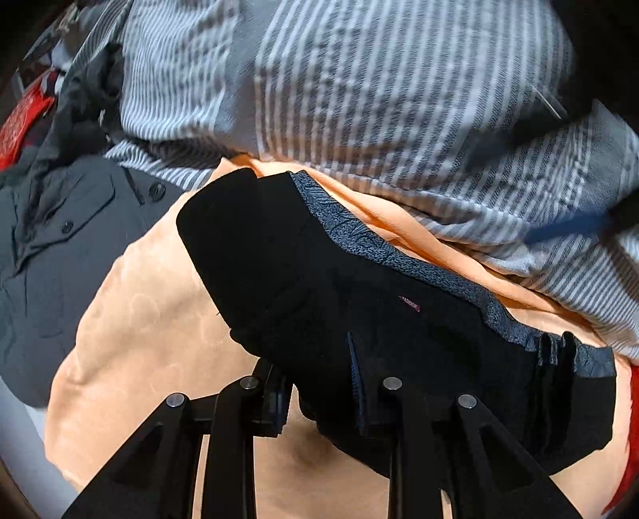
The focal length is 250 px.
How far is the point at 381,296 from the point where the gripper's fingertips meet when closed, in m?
0.08

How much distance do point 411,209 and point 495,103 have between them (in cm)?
15.5

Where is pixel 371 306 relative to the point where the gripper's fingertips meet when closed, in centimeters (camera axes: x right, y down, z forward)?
(4.0, -0.7, 6.0)

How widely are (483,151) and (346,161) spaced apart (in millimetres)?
145

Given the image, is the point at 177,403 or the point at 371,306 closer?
the point at 177,403

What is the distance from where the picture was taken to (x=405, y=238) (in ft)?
0.83

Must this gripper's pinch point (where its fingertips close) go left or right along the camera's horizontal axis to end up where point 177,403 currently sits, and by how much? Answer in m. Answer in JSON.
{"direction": "left", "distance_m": 0.047}

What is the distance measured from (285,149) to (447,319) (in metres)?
0.25

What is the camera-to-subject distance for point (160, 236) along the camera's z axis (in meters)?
0.21

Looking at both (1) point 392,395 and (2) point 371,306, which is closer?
(1) point 392,395

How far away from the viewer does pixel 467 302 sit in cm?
21.4

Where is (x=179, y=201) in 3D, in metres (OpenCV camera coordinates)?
(-0.162, -0.080, 0.242)

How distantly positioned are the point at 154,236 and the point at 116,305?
3.27 inches

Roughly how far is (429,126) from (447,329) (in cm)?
18.7

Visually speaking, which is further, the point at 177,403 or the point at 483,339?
the point at 483,339

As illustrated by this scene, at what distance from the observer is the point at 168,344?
0.540ft

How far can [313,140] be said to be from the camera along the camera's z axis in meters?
0.24

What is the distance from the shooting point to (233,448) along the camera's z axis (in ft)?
0.16

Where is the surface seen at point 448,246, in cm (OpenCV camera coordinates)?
(14.6, -2.8, 25.3)

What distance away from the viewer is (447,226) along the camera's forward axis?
0.795 feet

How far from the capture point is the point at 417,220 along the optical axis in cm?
25.8

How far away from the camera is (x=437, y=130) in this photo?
180mm

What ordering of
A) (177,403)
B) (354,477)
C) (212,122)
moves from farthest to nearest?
(212,122), (354,477), (177,403)

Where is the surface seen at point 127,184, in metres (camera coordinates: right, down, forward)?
(-0.277, -0.125, 0.257)

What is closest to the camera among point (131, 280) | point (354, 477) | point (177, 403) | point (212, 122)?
point (177, 403)

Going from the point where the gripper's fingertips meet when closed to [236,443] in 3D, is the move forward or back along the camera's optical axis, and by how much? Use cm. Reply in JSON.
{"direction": "back", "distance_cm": 8.0}

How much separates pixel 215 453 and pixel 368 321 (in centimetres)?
15.5
